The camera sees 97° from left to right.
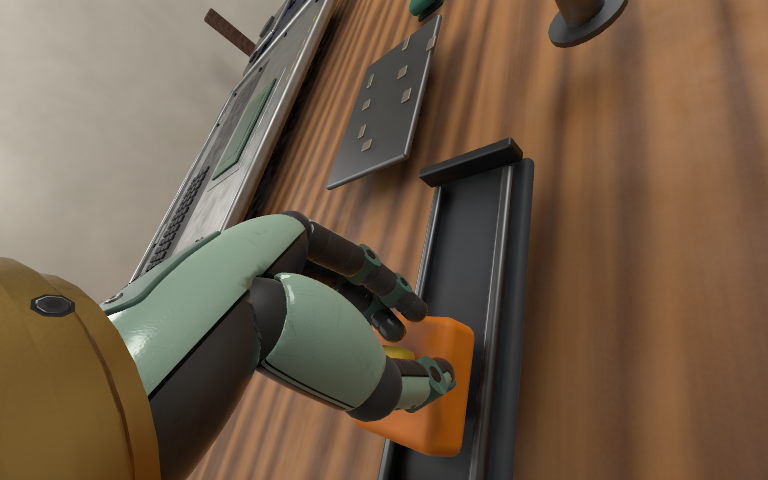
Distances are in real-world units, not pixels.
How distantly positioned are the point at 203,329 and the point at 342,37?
949 millimetres

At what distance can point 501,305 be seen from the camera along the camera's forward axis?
0.186m

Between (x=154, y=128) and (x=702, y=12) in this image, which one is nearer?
(x=702, y=12)

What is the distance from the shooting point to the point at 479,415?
6.52 inches

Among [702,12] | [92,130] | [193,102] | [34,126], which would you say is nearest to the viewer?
[702,12]

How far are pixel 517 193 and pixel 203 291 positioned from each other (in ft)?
0.644

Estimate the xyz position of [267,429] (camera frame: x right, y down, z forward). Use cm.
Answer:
(-12.7, 20.7, 37.2)

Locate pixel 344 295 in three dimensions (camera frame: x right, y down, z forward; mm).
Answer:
(-18, 26, 159)

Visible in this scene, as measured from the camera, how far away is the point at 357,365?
83mm

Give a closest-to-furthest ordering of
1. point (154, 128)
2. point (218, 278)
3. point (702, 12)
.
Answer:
1. point (218, 278)
2. point (702, 12)
3. point (154, 128)

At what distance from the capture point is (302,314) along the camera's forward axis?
0.076 metres

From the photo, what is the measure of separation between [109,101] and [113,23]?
38.4cm

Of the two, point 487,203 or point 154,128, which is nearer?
point 487,203

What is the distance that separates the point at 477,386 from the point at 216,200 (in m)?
0.767

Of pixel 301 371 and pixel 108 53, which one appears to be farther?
pixel 108 53

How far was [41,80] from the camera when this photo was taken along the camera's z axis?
54.33 inches

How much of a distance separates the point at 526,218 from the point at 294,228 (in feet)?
0.500

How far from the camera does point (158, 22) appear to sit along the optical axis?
67.24 inches

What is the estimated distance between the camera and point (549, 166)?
26.2 centimetres

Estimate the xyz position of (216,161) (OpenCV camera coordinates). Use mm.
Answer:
(-507, -238, 1033)

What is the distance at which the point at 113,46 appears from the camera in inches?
61.58

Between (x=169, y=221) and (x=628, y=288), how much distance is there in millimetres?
1348

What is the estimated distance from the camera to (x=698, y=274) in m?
0.172
